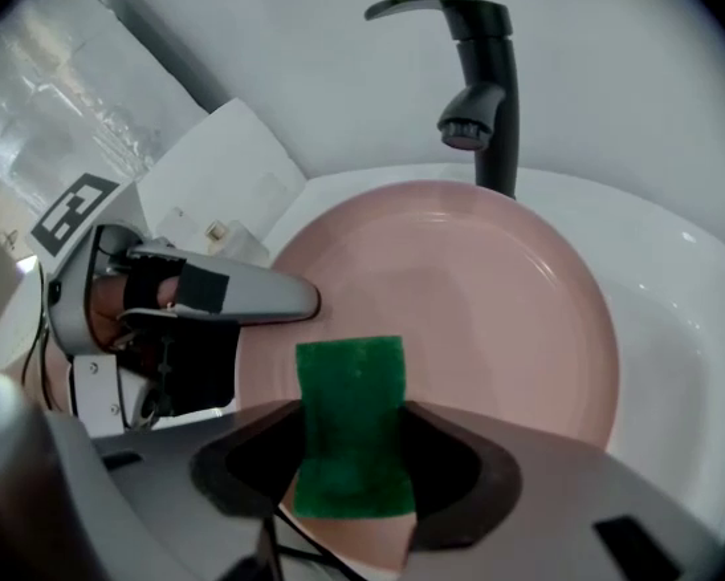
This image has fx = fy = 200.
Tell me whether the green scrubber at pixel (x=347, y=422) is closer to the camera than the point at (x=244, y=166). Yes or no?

yes

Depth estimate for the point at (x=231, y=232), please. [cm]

about 25.5 centimetres

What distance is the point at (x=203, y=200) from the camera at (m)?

about 0.279 metres

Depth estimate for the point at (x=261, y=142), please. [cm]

about 31.7 centimetres

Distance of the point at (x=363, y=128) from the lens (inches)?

about 10.7 inches

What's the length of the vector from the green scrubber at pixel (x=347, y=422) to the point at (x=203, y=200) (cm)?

about 40.2 centimetres

